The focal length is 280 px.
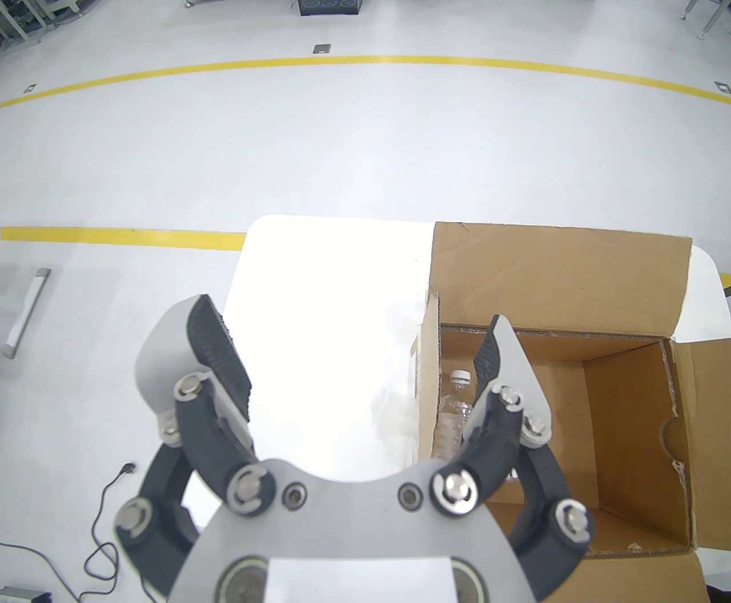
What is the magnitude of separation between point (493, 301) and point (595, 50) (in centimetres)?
276.9

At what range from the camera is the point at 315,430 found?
17.74 inches

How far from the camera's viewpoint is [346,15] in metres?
1.956

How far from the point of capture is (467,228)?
303 millimetres

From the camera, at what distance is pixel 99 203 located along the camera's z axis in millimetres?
1467

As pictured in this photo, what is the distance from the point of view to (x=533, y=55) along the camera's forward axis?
5.560 ft

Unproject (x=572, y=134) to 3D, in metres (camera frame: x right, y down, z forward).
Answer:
(1.216, -0.958, 1.444)

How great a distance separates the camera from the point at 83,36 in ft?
7.418

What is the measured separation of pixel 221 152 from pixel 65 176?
41.92 inches

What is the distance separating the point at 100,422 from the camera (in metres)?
1.064

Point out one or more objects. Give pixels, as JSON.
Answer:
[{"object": "black cable", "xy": [127, 469]}, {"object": "short grey bar", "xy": [25, 313]}]

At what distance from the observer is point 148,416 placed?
1065mm

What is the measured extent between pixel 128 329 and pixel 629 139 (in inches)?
111.13

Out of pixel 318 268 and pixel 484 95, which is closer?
pixel 318 268

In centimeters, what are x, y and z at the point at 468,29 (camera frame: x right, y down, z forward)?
(80.8, -199.1, 182.6)

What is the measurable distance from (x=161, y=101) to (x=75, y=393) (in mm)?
1883

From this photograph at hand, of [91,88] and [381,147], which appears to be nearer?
[381,147]

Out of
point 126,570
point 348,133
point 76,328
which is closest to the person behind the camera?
point 126,570
